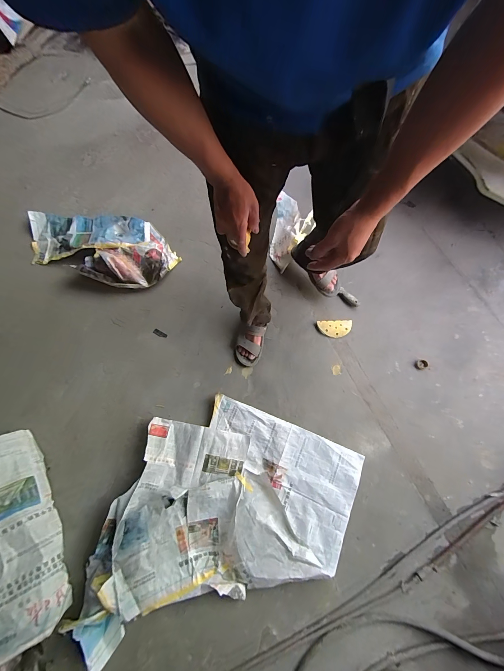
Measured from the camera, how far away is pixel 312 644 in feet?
2.423

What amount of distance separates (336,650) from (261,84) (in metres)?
1.254

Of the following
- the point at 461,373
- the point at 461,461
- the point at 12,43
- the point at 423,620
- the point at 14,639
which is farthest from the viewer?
the point at 12,43

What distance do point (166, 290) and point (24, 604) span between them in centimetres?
97.2

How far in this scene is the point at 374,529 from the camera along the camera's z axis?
83.7 centimetres

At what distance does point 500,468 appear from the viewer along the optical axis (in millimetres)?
884

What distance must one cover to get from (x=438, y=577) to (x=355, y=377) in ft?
2.088

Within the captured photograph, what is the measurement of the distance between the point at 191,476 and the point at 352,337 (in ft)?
2.523

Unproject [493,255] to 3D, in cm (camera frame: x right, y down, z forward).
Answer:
(105.3, -34.7, 117.1)

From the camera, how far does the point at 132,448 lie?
904mm

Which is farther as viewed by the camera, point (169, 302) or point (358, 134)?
point (169, 302)

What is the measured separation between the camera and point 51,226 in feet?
3.954

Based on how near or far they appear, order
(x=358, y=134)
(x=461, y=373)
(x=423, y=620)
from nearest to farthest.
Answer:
(x=358, y=134) → (x=423, y=620) → (x=461, y=373)

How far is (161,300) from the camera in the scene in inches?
42.35

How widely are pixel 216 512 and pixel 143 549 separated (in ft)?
0.726

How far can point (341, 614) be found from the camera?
29.70 inches

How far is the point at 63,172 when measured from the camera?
1358 mm

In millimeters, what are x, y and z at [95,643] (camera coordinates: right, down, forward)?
(-409, 808, 682)

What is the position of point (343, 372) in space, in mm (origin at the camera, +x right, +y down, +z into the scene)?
(346, 144, 1006)

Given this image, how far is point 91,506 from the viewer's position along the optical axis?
83.2cm

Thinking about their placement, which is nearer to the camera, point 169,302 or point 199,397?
point 199,397

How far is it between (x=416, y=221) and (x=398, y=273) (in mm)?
273
